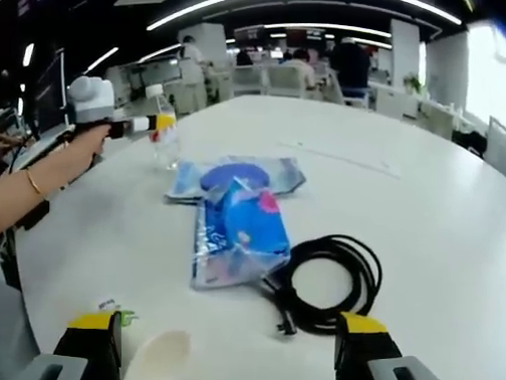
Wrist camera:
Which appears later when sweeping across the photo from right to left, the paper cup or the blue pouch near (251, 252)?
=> the paper cup
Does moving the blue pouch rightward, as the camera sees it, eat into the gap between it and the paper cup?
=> no
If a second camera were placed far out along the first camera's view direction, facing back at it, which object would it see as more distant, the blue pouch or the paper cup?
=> the paper cup
